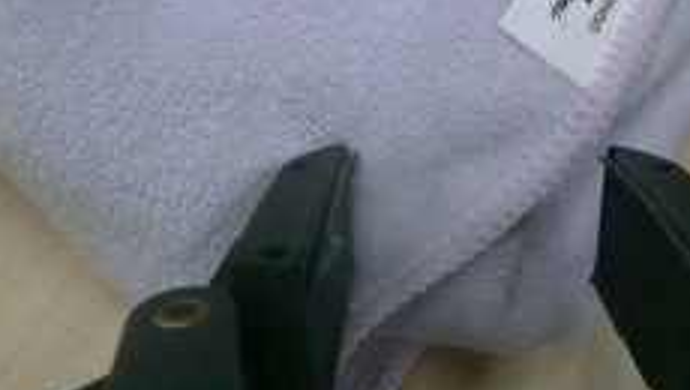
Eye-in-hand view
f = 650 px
[request] Depth of the surface at column 124, row 73 from the viewer? Use cm. Round it. Number only.
[reply] 10
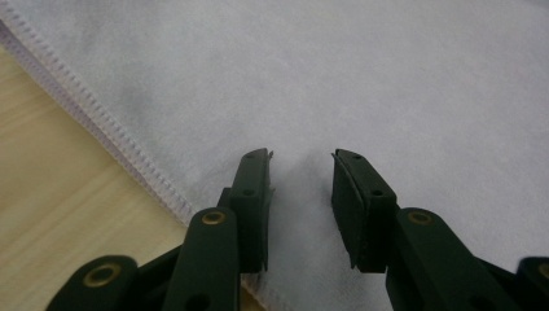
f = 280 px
[request] Depth of the stitched hem near column 97, row 122 from the viewer? Use cm. Round it. Number only.
[reply] 11
